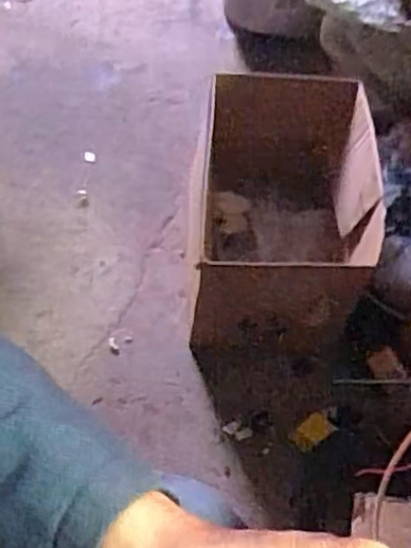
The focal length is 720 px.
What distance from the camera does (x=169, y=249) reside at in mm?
1288

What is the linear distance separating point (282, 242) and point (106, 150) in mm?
395

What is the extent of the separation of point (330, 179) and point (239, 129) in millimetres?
169

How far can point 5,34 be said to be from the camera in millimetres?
1494

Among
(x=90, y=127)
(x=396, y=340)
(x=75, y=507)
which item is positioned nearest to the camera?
(x=75, y=507)

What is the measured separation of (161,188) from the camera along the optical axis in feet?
4.44

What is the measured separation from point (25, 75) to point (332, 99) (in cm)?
69.3

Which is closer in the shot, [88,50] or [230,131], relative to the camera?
[230,131]

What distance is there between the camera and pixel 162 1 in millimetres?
1573

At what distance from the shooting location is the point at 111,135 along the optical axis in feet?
4.71

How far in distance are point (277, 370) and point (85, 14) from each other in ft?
2.83

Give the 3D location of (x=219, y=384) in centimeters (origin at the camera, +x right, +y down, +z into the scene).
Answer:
(2.2, 18.3, 117.9)

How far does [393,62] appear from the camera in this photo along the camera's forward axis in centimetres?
131.4

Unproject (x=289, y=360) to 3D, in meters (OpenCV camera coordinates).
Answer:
(0.135, 0.141, 1.172)

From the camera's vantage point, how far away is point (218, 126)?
48.03 inches

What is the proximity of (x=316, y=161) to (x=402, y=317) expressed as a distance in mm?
285

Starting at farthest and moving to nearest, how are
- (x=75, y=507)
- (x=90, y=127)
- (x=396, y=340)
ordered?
(x=90, y=127) > (x=396, y=340) > (x=75, y=507)

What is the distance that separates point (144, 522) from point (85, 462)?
0.04 m

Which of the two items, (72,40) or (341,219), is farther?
(72,40)

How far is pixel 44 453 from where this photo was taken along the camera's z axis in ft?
0.94

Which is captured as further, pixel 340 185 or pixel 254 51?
pixel 254 51

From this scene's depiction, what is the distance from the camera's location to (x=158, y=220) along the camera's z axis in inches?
52.00

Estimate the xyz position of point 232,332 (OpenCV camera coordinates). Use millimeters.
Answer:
(44, 98, 1187)
